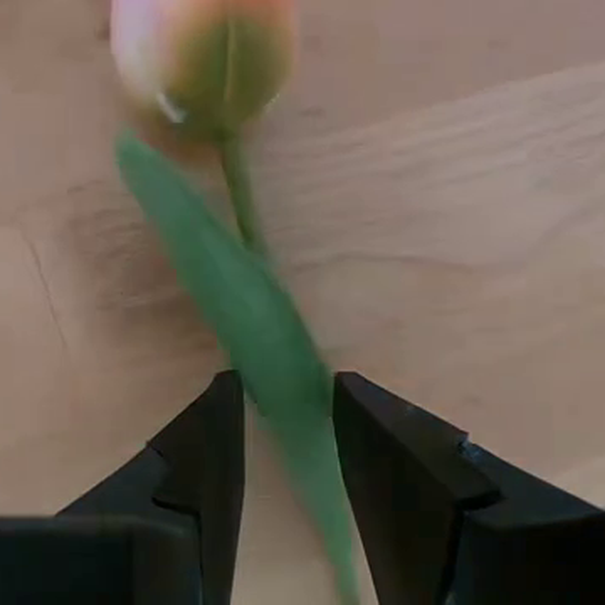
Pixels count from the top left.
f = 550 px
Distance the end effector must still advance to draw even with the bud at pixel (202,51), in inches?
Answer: 0.6 inches.
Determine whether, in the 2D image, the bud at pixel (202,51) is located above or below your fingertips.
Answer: Above.
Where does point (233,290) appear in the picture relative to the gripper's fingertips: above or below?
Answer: Above.
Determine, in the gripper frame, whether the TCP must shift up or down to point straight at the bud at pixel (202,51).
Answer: Up.
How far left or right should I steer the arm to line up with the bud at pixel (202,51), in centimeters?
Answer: Left by 1.6 centimeters.
